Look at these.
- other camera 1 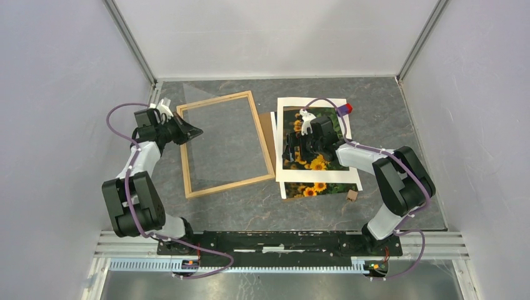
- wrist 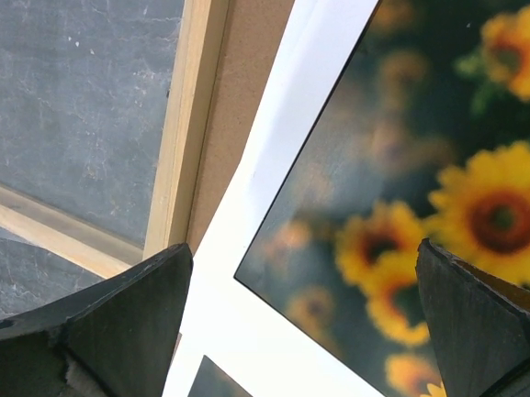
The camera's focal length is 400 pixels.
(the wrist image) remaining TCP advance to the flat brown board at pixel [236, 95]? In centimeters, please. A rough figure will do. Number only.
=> 8
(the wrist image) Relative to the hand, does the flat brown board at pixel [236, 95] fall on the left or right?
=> left
